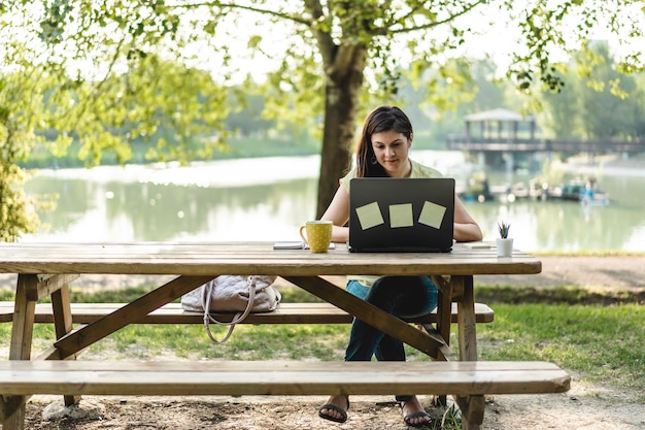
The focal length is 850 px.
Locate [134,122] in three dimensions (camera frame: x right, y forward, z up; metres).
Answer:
(-2.55, 11.58, 1.26)

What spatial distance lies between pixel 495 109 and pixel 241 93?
52.2m

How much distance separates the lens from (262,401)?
374 centimetres

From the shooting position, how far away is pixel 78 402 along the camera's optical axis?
11.9 feet

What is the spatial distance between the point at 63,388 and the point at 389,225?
1217mm

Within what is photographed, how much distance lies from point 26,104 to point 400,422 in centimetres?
639

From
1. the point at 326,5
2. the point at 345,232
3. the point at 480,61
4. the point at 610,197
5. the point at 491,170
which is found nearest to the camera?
the point at 345,232

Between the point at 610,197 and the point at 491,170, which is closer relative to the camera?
the point at 610,197

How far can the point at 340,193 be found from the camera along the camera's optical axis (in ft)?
11.7

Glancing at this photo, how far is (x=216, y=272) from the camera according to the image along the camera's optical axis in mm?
2812

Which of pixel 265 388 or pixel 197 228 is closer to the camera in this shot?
pixel 265 388

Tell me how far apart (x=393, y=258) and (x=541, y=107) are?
8.28 metres

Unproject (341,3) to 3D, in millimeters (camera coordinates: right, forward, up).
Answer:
(178, 7984, 1977)

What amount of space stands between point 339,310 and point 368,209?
0.78 meters

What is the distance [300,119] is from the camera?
14695 mm

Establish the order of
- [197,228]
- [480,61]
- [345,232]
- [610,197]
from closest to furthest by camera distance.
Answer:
[345,232] → [480,61] → [197,228] → [610,197]

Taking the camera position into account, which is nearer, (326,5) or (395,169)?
(395,169)

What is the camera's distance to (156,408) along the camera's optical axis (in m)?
3.62

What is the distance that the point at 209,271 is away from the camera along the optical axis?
9.24 ft

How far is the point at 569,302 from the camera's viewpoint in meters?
7.55

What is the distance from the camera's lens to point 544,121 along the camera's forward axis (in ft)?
173

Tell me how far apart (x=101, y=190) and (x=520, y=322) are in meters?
31.7

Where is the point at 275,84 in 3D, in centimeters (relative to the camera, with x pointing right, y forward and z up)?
(-65, 1180, 181)
